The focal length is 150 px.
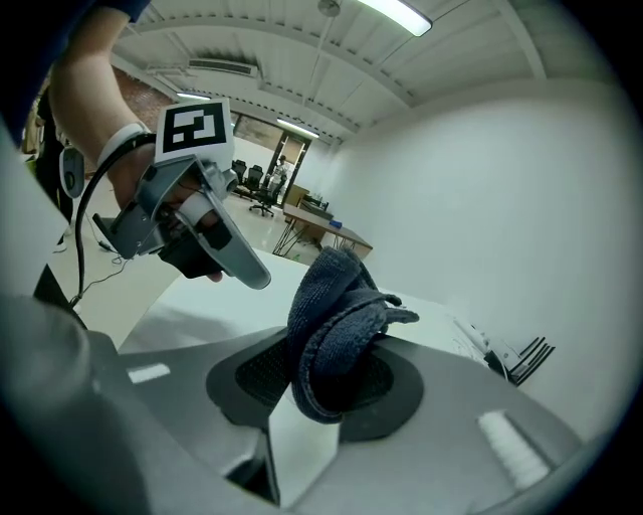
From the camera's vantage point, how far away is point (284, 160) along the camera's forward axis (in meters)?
3.983

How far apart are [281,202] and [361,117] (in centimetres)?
301.1

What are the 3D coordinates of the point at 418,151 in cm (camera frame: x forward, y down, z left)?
(124.0, -104.1, -102.6)

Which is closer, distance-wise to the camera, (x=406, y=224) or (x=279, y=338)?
(x=279, y=338)

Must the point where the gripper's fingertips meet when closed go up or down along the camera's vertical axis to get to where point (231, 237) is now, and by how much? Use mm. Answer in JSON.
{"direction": "up", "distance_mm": 64}

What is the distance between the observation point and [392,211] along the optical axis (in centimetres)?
143.0

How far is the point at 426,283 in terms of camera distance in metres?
0.926

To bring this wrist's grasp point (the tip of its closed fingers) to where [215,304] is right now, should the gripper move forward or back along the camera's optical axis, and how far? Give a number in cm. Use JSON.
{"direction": "forward", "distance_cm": 11.1}

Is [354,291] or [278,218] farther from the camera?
[278,218]

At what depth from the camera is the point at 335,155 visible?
12.761ft

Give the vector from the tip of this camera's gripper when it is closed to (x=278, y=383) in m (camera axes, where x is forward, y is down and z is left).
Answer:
(-0.025, 0.035, 0.020)

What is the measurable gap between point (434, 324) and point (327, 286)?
2.122ft

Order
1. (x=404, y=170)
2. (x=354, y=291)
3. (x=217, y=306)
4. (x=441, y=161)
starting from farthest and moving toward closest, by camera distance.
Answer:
(x=404, y=170) > (x=441, y=161) > (x=217, y=306) > (x=354, y=291)

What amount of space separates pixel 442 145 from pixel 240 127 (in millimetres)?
4847

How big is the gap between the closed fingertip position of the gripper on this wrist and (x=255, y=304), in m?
0.197

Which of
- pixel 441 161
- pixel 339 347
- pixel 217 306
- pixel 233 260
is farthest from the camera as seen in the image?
pixel 441 161

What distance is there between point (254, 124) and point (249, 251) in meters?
5.152

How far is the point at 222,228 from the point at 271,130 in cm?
500.2

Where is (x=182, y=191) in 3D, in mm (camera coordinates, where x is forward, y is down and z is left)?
(84, -44, 100)

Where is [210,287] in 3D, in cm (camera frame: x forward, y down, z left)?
(24.3, 6.6, 20.2)

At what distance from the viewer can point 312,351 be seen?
0.242 ft

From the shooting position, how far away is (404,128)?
149.6 centimetres

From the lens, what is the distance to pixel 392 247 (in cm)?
131.4

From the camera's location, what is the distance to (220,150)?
0.096 metres

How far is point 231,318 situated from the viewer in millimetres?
211

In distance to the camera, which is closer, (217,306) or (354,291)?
(354,291)

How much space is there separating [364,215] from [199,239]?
193.2 cm
